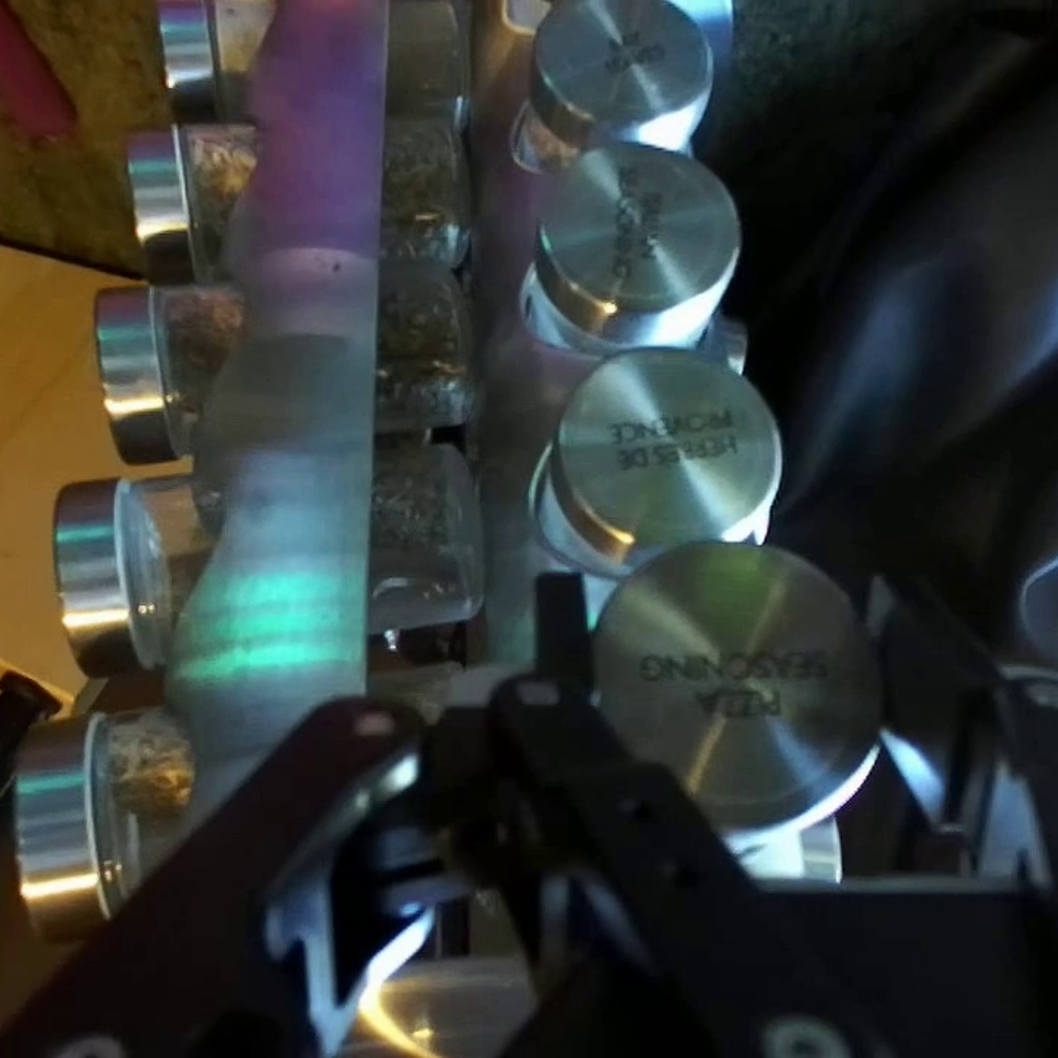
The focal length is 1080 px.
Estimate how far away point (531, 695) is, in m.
0.125
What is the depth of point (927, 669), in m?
0.142
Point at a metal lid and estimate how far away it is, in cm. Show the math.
Location: (733, 651)
Opposite edges: (633, 574), (860, 783)
Size in pixels = √((860 − 633)² + (783 − 574)²) = 309 px
Physical size ≈ 4.3 cm
Depth = focal length × physical size / size in pixels = 1080 × 4.3 / 309 = 15.0 cm
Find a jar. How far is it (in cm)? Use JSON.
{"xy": [159, 347], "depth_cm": 22.0}
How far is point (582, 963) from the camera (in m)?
0.089
